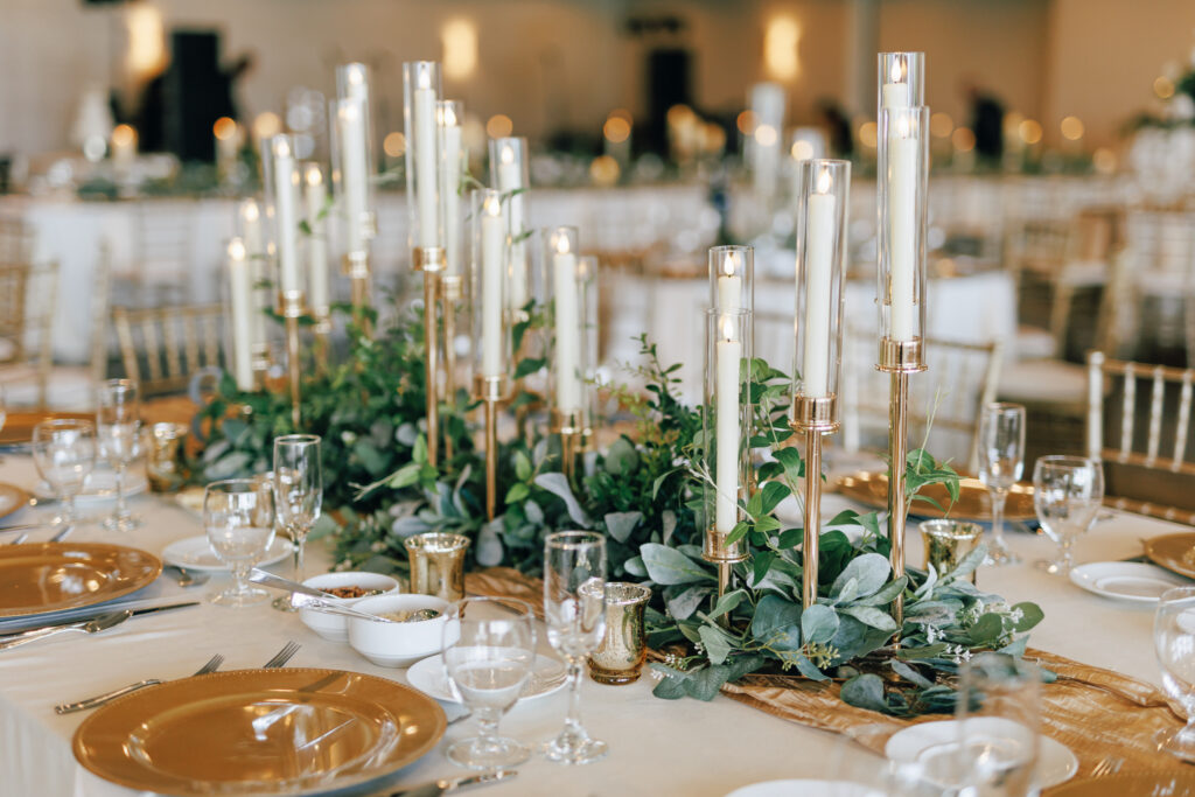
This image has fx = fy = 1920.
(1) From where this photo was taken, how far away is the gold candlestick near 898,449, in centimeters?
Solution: 201.8 cm
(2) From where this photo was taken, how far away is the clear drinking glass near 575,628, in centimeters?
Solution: 183.9 cm
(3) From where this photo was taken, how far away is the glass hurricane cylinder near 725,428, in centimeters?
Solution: 198.3 cm
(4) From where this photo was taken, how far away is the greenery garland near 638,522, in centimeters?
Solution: 218.2 cm
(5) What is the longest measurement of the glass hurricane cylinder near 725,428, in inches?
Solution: 10.1 in
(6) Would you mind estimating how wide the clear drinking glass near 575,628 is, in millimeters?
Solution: 53 mm
